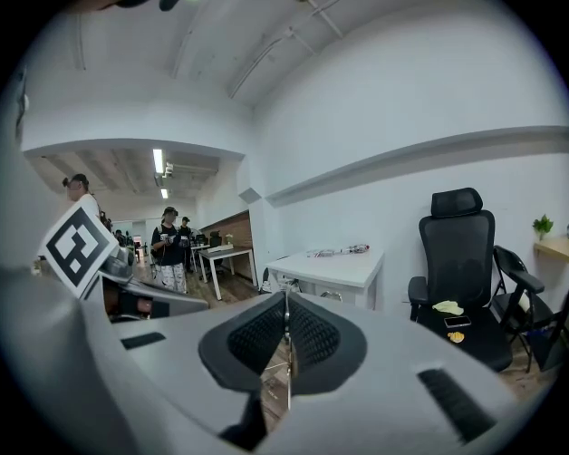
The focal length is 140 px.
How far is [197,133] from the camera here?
134.5 cm

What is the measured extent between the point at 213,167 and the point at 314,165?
11.431 feet

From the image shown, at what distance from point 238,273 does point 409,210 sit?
3.269 meters

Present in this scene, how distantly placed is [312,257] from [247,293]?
61.81 inches

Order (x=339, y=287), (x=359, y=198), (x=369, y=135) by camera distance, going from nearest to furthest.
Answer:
1. (x=339, y=287)
2. (x=369, y=135)
3. (x=359, y=198)

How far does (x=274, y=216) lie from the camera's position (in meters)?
1.877

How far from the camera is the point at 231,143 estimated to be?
1.633 meters

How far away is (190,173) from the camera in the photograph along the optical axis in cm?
372.4

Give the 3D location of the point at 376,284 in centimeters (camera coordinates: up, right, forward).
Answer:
(-49.2, 79.3, 100.1)

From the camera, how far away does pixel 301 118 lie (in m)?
1.236

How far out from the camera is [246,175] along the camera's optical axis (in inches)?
69.98

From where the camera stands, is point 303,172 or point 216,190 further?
point 216,190

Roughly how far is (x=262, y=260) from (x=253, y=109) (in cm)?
254.2

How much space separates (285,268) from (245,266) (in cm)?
206.7

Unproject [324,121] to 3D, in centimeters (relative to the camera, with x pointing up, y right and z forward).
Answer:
(98.3, 37.4, 105.5)

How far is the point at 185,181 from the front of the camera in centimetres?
431.0

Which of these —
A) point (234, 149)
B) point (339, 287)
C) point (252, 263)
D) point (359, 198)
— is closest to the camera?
point (339, 287)

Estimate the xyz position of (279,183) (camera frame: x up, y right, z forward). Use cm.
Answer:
(52.1, -5.9, 156.9)

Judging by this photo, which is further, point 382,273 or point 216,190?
point 216,190

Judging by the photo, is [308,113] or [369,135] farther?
[308,113]

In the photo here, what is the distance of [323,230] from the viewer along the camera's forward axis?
1.377 m

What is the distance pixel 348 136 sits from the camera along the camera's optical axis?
0.927 meters

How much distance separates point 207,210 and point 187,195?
2.343 m
